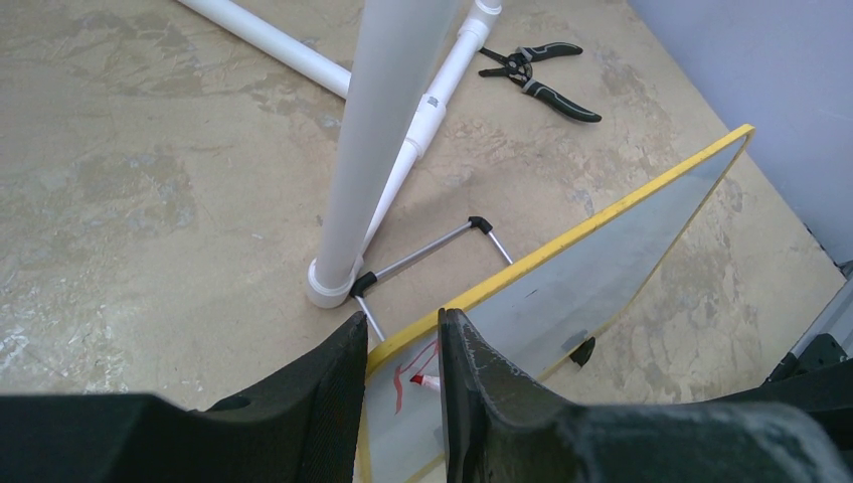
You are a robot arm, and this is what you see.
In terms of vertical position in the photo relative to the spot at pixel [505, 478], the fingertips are further up.
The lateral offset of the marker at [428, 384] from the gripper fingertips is 0.6 cm to the right.
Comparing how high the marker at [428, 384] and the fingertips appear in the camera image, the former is lower.
